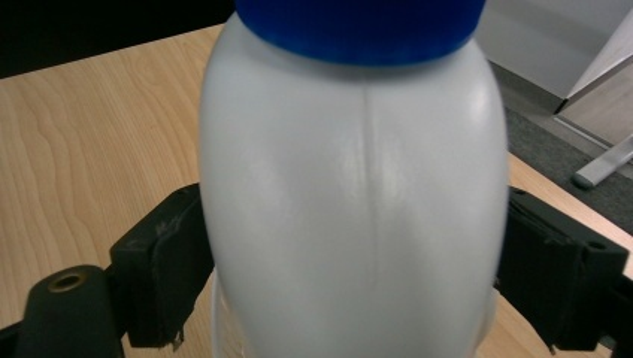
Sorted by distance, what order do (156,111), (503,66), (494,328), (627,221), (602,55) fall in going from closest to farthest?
(494,328) → (156,111) → (627,221) → (602,55) → (503,66)

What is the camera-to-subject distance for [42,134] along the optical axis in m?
0.328

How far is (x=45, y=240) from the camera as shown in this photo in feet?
0.829

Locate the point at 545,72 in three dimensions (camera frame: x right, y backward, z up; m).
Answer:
(0.941, -1.311, 0.439)

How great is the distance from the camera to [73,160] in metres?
0.308

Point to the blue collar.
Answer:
(359,29)

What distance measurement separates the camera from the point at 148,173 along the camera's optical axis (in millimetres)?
299

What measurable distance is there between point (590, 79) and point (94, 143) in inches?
68.49

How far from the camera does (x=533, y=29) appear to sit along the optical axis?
127.7 centimetres

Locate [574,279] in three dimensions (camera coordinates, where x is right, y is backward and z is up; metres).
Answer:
(0.052, -0.064, -0.020)

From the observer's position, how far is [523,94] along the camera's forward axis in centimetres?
139.7

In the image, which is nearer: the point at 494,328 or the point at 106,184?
the point at 494,328

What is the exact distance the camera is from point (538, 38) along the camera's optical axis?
4.197ft

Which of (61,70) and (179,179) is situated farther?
(61,70)

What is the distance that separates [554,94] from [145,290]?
165.8cm

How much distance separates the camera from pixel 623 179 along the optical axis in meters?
1.125

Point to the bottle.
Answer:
(351, 202)

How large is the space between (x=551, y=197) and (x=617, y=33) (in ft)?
4.306

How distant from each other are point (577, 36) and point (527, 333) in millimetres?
1419
